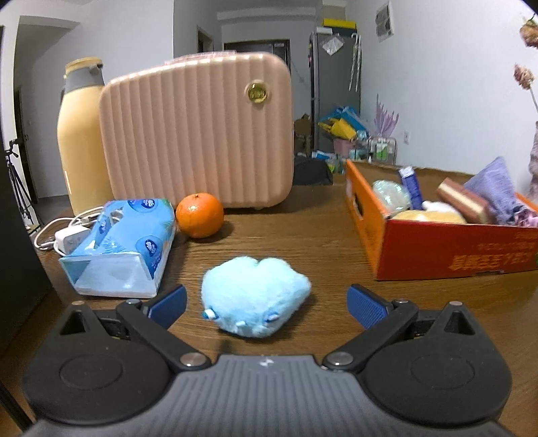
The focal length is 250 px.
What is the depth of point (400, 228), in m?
0.198
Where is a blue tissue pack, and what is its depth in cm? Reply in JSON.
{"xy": [124, 245], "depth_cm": 20.0}
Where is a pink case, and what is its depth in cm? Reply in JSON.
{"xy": [198, 134], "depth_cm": 32.0}
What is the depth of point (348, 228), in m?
0.330
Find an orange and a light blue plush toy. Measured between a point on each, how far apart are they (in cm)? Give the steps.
Orange: pixel (200, 215), depth ≈ 29.7 cm
Light blue plush toy: pixel (254, 296), depth ≈ 17.7 cm
Gap in the image plane ≈ 9.5 cm
Depth gap = 29.7 - 17.7 = 12.0 cm
Distance = √(gap in the image plane² + depth gap²) = √(9.5² + 12.0²) = 15.3 cm
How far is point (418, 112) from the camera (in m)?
1.333
